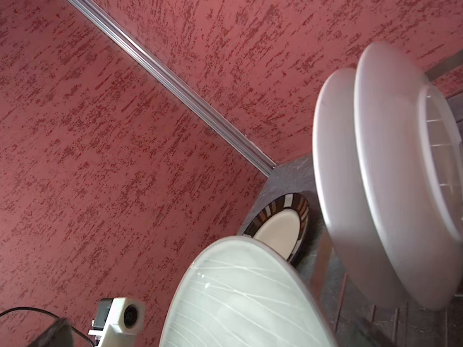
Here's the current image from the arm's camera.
If the image is split into two equal columns numbered 0 and 1 from the right, which holds the round white plate at (335,157), column 1 or column 0? column 0
Bucketing x into two bins where bin 0 is the left half, which does the round white plate at (335,157) fall in, column 1 or column 0? column 1
